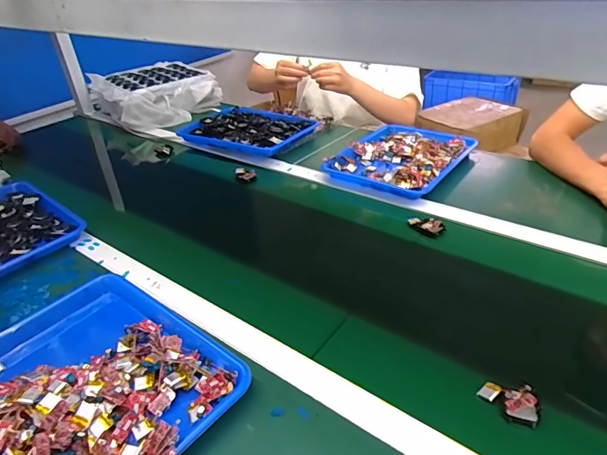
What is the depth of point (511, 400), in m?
0.460
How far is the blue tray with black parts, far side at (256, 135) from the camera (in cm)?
117.4
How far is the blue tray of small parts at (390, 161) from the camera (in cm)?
97.8
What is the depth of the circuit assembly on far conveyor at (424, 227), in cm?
76.4
